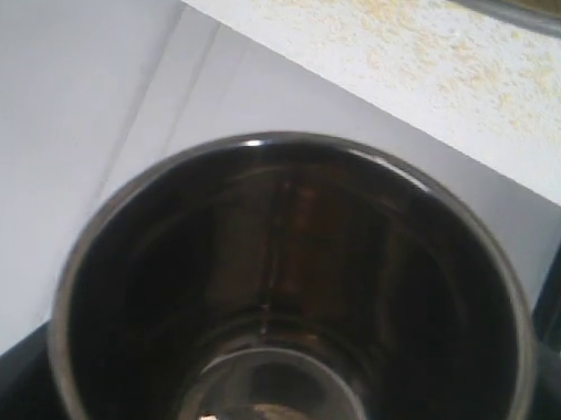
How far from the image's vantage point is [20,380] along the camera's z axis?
0.071m

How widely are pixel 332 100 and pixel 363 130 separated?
0.268ft

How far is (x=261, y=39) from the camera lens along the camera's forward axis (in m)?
0.497

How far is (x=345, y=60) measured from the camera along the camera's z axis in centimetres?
45.8

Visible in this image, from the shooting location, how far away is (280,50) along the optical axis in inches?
19.98

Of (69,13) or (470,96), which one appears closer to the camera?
(470,96)

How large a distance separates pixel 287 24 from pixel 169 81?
51.8 centimetres

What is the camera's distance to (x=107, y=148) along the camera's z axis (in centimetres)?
89.4

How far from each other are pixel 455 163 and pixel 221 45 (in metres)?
0.492

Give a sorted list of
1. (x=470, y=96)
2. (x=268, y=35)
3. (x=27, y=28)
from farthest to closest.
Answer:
(x=27, y=28)
(x=268, y=35)
(x=470, y=96)

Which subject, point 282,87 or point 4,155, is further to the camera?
point 282,87

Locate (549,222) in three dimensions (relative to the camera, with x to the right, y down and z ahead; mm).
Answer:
(537, 25, 1115)

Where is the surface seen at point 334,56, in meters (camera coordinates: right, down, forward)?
(0.046, -0.131, 0.463)

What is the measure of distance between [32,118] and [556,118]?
75.8 cm

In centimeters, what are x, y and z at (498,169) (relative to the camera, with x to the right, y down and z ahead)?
(23.8, -4.5, 60.5)

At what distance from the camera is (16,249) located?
0.874 meters

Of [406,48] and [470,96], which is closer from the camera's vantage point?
[406,48]

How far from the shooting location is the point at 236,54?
93.2 cm

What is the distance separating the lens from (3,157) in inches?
33.66

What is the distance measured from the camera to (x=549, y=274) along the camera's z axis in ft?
3.733

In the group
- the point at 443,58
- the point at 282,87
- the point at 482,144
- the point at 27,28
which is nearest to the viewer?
the point at 443,58

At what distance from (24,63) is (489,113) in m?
0.719

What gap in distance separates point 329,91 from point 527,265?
53.6 centimetres
